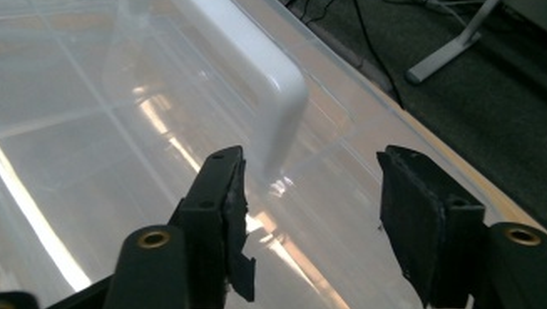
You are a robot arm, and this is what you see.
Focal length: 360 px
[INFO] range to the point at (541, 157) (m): 1.33
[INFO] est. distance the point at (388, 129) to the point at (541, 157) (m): 1.27
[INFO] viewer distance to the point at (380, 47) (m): 1.50
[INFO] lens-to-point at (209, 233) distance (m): 0.07
